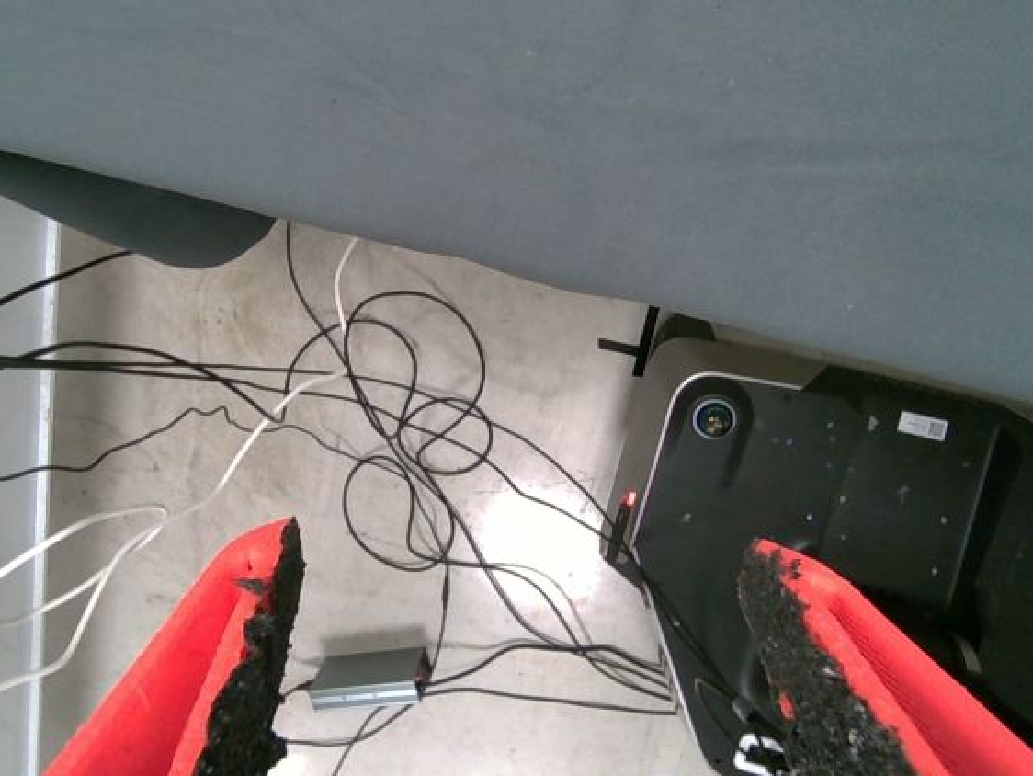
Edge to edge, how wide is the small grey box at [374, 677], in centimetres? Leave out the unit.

9.8

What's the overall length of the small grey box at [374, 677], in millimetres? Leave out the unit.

225

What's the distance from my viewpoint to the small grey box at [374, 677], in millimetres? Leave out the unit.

1351

